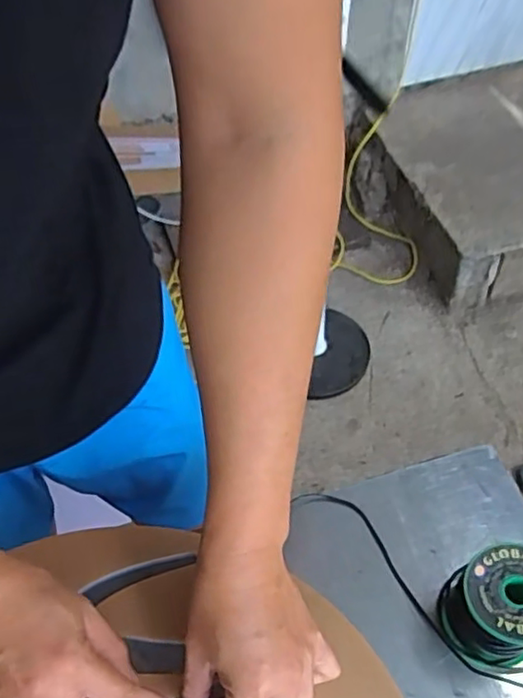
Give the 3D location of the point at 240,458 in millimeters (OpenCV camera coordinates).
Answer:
(-13, 68, 375)

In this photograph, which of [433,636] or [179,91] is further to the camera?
[433,636]

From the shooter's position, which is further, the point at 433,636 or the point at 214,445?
the point at 433,636

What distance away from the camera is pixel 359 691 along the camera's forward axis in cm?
40.6

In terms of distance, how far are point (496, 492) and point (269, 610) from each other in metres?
0.24

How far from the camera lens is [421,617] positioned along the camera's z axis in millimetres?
448

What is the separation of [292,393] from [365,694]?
8.69 inches

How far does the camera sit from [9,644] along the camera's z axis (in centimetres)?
35.1

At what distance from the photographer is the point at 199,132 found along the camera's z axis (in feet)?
1.18

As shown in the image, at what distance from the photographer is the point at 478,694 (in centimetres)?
40.9

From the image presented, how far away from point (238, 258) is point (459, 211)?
136.2 cm

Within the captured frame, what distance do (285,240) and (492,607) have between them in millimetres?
266

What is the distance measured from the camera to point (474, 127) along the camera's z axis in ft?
5.96

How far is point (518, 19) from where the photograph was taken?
190.0 centimetres

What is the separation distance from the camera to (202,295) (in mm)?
375

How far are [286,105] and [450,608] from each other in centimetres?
34.8

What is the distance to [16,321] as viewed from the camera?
476 mm

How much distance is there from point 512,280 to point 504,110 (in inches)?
19.81

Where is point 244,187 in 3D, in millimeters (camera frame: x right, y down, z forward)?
(-9, -75, 354)

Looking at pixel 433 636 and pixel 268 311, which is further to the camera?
pixel 433 636

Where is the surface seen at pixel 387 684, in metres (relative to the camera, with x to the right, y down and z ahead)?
(0.091, 0.238, 0.411)
